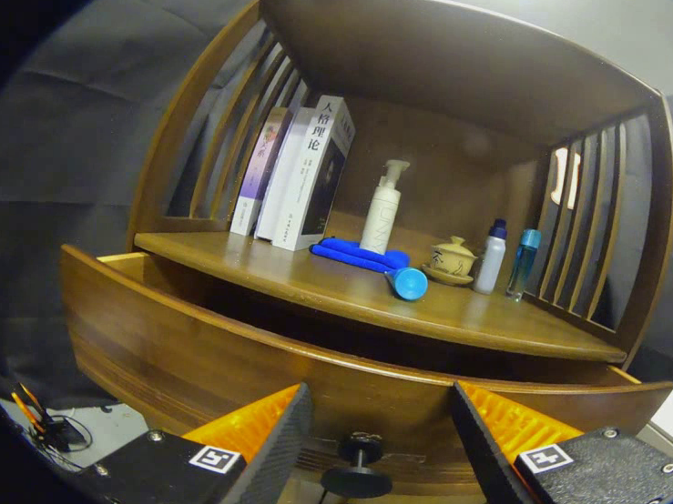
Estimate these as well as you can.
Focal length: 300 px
### Along the viewing direction, how far away is the blue cloth near (358, 254)?
That's 42.4 cm.

### What depth would a depth sensor at the camera report for the teacup near (451, 261)?
Looks like 43.4 cm.

### how far is it the surface at (396, 187) to the pump bottle near (383, 208)
About 12.4 cm.

### Which lies at the greater depth: the drawer near (218, 361) or the surface at (454, 199)?
The surface at (454, 199) is the farther one.

### Distance of the surface at (366, 282) from the lens?
32.6 cm from the camera.

### Which is the more faraway one, the pump bottle near (383, 208) or the surface at (182, 75)?
The surface at (182, 75), I'd say.

### I'd like the distance from the camera to the surface at (446, 248).
43.9 cm, roughly.

### What's the camera depth reading for the surface at (567, 181)?
It's 40.3 cm away.

